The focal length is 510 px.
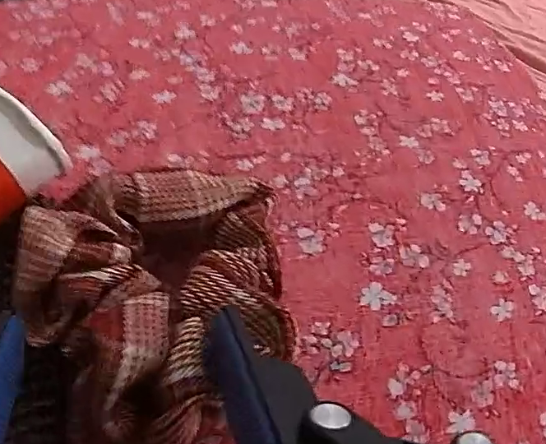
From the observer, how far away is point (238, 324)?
10.6 centimetres

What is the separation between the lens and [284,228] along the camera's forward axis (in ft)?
0.61

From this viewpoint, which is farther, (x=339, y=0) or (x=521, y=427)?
(x=339, y=0)

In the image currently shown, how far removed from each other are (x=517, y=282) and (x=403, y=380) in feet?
0.23

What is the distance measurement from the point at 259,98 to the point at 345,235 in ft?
0.28

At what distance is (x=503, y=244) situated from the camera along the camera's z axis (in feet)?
0.64

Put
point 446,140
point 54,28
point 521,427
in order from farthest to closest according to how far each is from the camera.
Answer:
point 54,28 → point 446,140 → point 521,427

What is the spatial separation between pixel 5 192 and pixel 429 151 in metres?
0.18

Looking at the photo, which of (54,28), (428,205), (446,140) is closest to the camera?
(428,205)

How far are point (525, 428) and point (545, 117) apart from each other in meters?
0.19

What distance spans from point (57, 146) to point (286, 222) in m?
0.09

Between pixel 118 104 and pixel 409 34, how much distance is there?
0.19m

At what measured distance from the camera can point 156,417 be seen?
10.7cm

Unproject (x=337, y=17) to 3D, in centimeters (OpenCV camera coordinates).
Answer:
(4.7, -12.7, 30.6)

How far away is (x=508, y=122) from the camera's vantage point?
25.5 centimetres

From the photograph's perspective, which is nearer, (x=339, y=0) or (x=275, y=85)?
(x=275, y=85)

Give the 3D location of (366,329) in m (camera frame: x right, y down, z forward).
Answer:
(0.032, 0.034, 0.163)

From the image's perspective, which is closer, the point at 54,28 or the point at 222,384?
the point at 222,384

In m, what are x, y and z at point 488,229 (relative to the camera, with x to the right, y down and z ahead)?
(0.092, 0.004, 0.201)

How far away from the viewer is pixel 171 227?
0.14 meters

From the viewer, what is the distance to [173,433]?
0.357 ft

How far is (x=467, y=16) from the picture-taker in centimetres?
34.6

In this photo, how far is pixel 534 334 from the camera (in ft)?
0.56
